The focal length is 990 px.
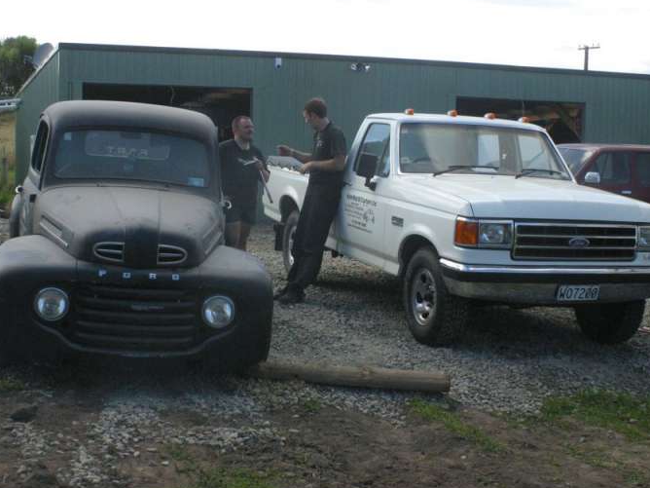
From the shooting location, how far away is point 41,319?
6.21 metres

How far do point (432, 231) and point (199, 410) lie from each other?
2964mm

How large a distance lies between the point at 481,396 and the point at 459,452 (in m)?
1.30

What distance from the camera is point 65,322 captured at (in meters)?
6.26

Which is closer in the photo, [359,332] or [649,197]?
[359,332]

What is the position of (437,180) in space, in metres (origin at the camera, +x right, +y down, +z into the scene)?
(1.01, -0.57, 8.93)

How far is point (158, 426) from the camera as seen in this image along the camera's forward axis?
19.1 ft

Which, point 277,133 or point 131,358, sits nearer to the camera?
point 131,358

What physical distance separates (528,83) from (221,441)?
765 inches

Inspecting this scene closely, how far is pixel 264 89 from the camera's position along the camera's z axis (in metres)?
21.6

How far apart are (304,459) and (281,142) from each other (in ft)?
54.4

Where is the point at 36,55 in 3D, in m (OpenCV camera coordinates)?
(-8.96, -5.86, 30.78)

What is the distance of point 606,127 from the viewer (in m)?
24.4

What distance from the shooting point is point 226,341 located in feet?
21.4

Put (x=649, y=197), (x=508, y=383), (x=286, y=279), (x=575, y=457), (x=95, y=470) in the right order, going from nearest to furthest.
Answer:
1. (x=95, y=470)
2. (x=575, y=457)
3. (x=508, y=383)
4. (x=286, y=279)
5. (x=649, y=197)

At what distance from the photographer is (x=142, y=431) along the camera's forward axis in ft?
18.7

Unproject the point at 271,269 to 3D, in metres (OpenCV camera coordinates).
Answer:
(-0.70, 0.33, 13.06)

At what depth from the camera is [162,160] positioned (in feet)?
25.5

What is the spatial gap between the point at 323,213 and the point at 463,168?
1661mm

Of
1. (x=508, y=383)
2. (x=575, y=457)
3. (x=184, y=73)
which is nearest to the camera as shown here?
(x=575, y=457)

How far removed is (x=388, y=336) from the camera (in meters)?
8.75

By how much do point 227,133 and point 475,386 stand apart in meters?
21.7

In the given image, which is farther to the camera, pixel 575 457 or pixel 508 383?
pixel 508 383
